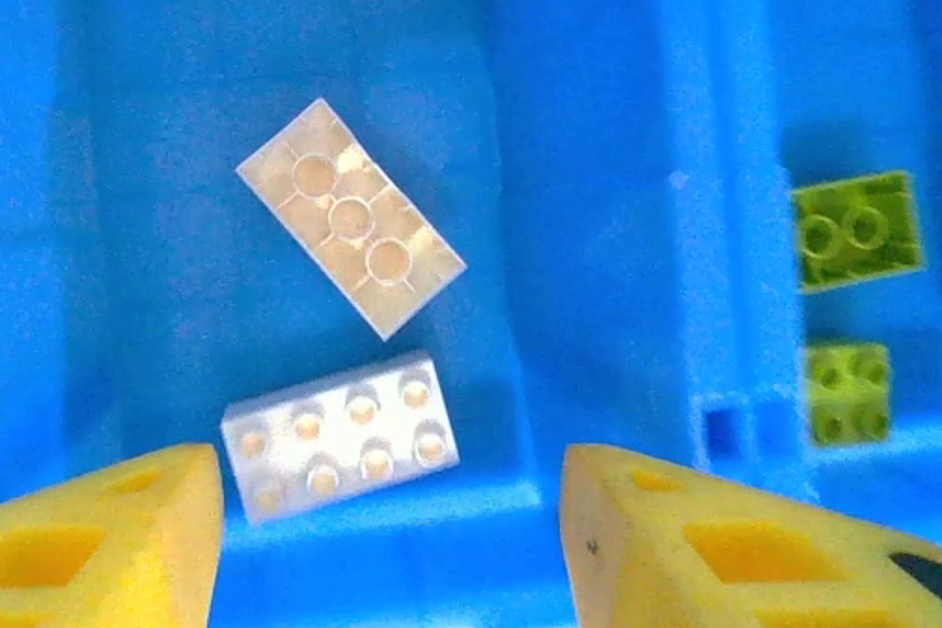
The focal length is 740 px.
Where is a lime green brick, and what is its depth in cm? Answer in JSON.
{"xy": [857, 224], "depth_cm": 22.9}
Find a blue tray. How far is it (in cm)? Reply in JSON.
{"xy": [622, 0], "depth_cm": 14.4}
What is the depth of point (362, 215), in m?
0.209
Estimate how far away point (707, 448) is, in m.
0.130
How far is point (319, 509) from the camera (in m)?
0.225
